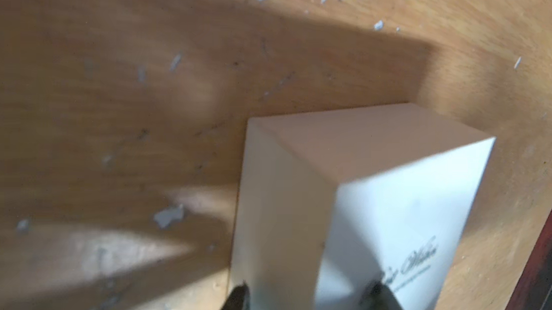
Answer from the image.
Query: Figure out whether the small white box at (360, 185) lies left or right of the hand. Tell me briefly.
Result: The lateral correction needed for the small white box at (360, 185) is to the right.
